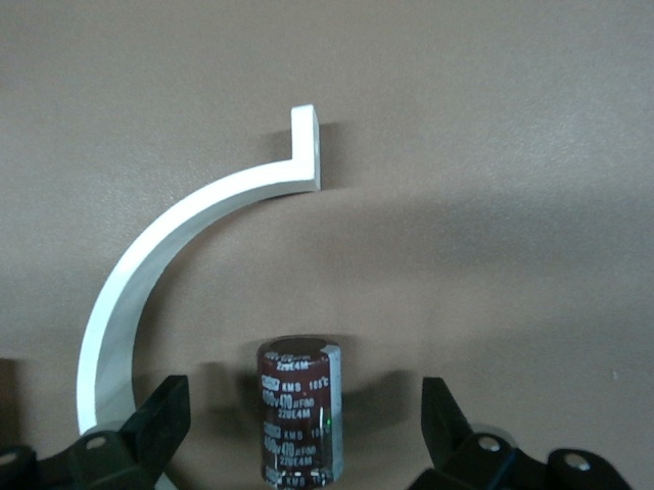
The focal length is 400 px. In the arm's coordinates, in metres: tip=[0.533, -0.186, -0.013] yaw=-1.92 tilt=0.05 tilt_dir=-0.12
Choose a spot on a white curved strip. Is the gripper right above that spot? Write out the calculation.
White curved strip: pixel (105, 395)
Spot straight below the gripper: (305, 398)
Offset right in the image ≈ -0.070 m
Offset up in the image ≈ 0.012 m
Image right, in the arm's axes = (cos(yaw), sin(yaw)) = (cos(-1.92), sin(-1.92)) = (-0.342, -0.940)
Image up, in the arm's axes = (-sin(yaw), cos(yaw)) = (0.940, -0.342)
Move = offset right * image right + offset up * image up = -0.070 * (-0.342, -0.940) + 0.012 * (0.940, -0.342) = (0.035, 0.062) m
Goal = tip + move = (0.533, -0.186) + (0.035, 0.062) = (0.568, -0.124) m
Length of the move = sqrt(0.035^2 + 0.062^2) = 0.071 m
Lined up (within 0.02 m)? 0.071 >= 0.02, so no
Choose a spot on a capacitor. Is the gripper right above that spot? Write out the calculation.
Capacitor: pixel (298, 368)
Spot straight below the gripper: (305, 398)
Offset right in the image ≈ 0.001 m
Offset up in the image ≈ 0.025 m
Image right, in the arm's axes = (cos(yaw), sin(yaw)) = (cos(-1.92), sin(-1.92)) = (-0.342, -0.940)
Image up, in the arm's axes = (-sin(yaw), cos(yaw)) = (0.940, -0.342)
Move = offset right * image right + offset up * image up = 0.001 * (-0.342, -0.940) + 0.025 * (0.940, -0.342) = (0.023, -0.009) m
Goal = tip + move = (0.533, -0.186) + (0.023, -0.009) = (0.556, -0.195) m
Length of the move = sqrt(0.023^2 + (-0.009)^2) = 0.025 m
Lined up (within 0.02 m)? 0.025 >= 0.02, so no
